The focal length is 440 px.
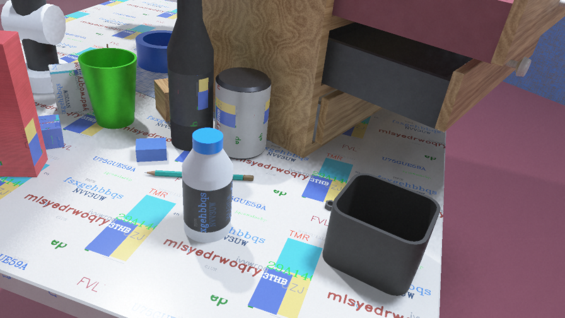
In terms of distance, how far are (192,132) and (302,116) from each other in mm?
152

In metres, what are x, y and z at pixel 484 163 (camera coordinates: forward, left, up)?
(1.980, -0.903, -0.021)

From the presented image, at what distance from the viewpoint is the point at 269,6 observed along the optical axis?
572mm

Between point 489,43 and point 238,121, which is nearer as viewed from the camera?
point 489,43

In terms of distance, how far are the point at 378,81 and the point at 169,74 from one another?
26.5 centimetres

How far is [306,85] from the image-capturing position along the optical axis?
58.3 cm

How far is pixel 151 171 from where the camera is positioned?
0.569 metres

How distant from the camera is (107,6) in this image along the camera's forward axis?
45.17 inches

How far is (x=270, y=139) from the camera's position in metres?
0.665

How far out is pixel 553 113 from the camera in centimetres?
251.2

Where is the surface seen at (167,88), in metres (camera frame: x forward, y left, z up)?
(0.671, 0.174, 0.106)

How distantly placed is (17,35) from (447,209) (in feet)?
5.045

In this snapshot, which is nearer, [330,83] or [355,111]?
[330,83]

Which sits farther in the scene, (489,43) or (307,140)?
(307,140)

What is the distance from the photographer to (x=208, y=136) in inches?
17.13

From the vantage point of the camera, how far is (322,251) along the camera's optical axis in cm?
48.7

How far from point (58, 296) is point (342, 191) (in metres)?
0.292

